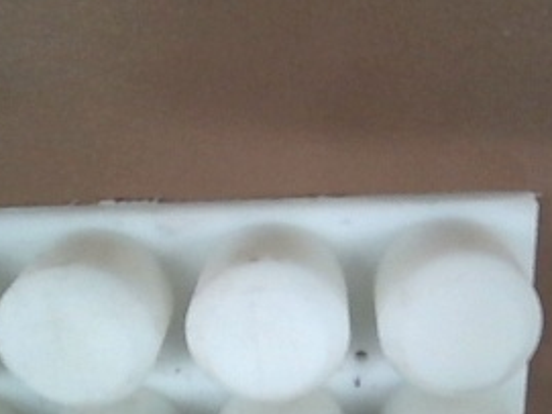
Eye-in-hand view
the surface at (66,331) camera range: 132 mm
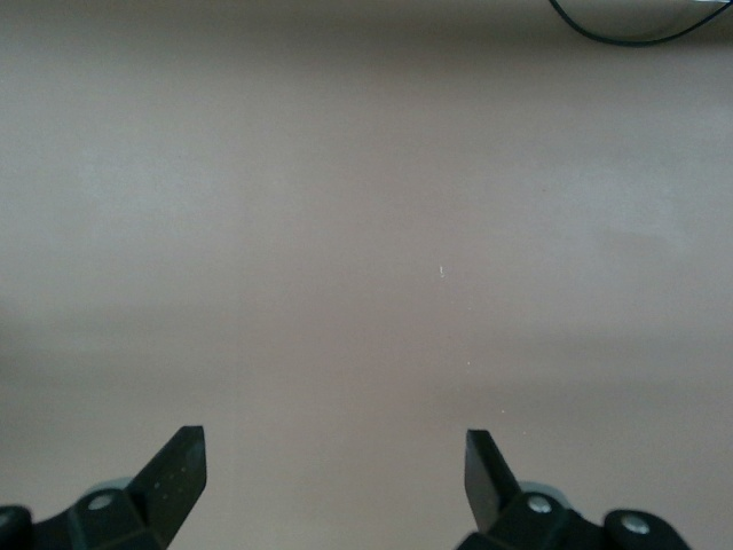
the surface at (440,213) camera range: 562 mm
